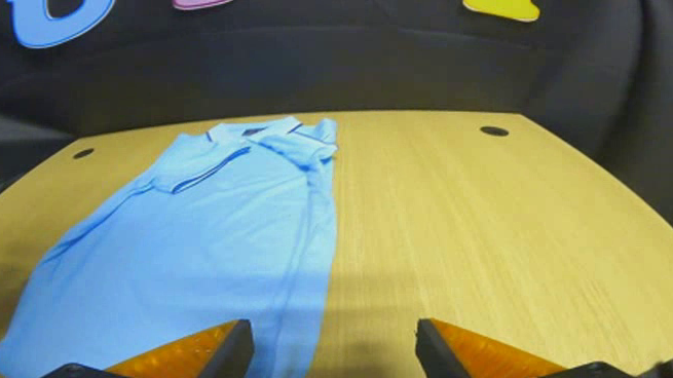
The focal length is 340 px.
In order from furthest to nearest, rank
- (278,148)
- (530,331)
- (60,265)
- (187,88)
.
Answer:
(187,88) → (278,148) → (60,265) → (530,331)

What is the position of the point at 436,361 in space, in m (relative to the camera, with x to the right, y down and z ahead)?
(0.041, 0.078, 0.111)

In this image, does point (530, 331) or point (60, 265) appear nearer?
point (530, 331)

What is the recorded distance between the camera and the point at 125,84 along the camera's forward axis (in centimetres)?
59.7

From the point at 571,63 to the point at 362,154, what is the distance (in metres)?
0.64

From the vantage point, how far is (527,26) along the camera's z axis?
553 millimetres

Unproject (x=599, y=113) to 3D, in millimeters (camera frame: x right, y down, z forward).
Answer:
(776, -259, 716)

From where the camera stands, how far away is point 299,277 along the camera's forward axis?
0.26 metres

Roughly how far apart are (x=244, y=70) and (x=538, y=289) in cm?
64.9

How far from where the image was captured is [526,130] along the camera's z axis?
62.6 centimetres

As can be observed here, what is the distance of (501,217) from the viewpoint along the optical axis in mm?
338

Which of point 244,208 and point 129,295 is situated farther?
point 244,208

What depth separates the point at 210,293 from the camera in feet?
0.79

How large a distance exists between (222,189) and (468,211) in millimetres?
301

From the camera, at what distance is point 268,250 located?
29.2 centimetres

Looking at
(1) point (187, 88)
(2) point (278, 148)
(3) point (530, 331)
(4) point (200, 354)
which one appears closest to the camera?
(4) point (200, 354)

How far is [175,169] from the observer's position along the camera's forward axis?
45.3cm

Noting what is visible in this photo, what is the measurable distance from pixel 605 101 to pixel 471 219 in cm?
79.8

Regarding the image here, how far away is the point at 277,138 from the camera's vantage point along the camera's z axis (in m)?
0.54

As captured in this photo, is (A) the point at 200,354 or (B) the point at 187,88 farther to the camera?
(B) the point at 187,88

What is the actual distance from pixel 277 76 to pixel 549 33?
632 mm

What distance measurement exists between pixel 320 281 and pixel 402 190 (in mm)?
194

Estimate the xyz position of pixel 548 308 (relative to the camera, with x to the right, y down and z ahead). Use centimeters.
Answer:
(17.3, 10.9, 21.0)
